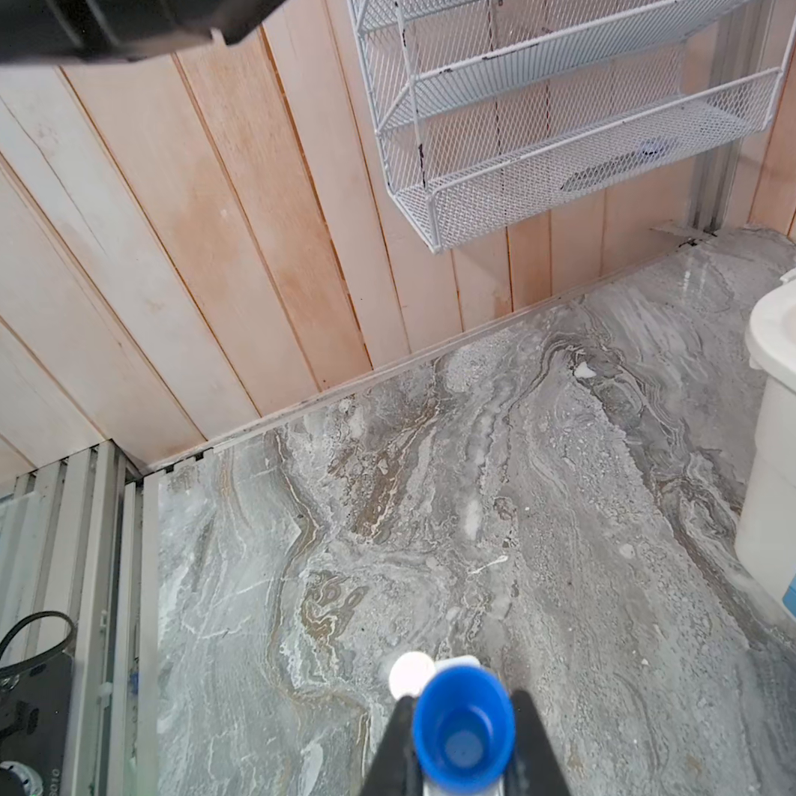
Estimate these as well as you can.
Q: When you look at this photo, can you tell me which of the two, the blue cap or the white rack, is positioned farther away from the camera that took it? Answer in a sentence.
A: The white rack sits farther back.
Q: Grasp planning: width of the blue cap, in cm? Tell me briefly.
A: Around 1.5 cm, I'd say.
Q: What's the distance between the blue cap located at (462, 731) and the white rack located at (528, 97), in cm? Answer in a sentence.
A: It's about 52.0 cm.
